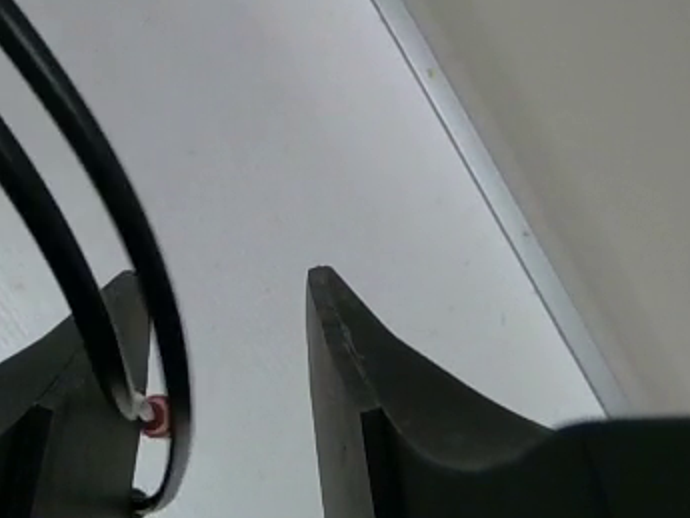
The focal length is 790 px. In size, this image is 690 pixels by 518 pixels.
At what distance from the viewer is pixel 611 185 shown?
509 millimetres

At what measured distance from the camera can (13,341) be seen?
1.181ft

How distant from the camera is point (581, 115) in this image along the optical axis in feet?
1.618

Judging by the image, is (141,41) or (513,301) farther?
(513,301)

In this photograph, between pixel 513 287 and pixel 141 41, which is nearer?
pixel 141 41

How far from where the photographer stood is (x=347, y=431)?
3.65 inches

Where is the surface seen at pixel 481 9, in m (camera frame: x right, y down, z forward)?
(0.085, -0.158, 0.499)

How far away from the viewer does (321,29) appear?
1.549ft

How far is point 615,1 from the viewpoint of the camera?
1.420 ft

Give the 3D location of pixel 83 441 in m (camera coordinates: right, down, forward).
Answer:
(-0.031, 0.022, 0.093)

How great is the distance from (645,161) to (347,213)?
178 mm

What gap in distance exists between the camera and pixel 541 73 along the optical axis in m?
0.496

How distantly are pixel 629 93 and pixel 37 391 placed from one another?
1.429ft

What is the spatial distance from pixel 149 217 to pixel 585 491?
0.384 metres

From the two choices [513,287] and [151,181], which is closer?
[151,181]

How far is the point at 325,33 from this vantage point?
1.554 feet

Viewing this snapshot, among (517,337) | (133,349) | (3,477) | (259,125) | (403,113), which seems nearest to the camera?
(3,477)

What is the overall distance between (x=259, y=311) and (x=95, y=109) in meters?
0.139

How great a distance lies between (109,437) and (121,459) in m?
0.010

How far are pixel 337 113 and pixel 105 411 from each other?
0.384m

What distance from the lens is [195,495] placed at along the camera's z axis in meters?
0.404

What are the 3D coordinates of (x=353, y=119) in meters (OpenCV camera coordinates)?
(0.004, -0.085, 0.479)

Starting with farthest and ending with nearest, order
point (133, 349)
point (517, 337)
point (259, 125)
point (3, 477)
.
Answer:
point (517, 337) > point (259, 125) > point (133, 349) > point (3, 477)
